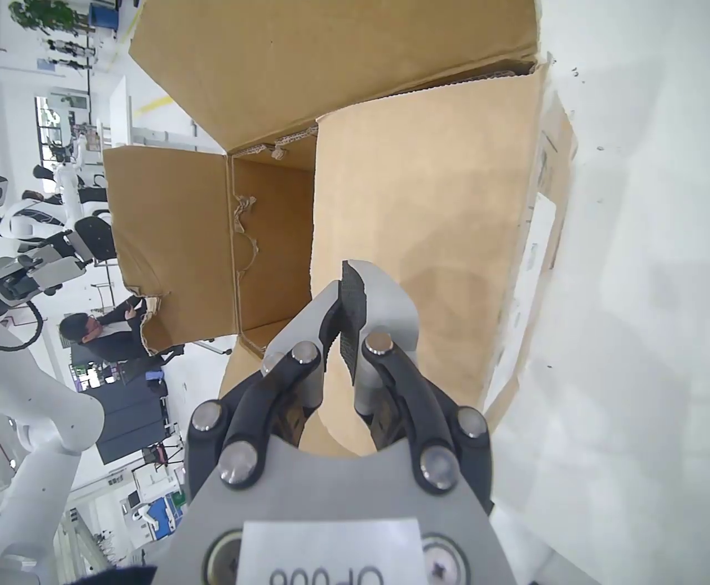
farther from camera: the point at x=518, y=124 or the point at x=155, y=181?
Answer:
The point at x=155, y=181
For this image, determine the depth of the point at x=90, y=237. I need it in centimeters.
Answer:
33.5 centimetres
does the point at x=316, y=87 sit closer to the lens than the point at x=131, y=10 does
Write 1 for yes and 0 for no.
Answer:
1
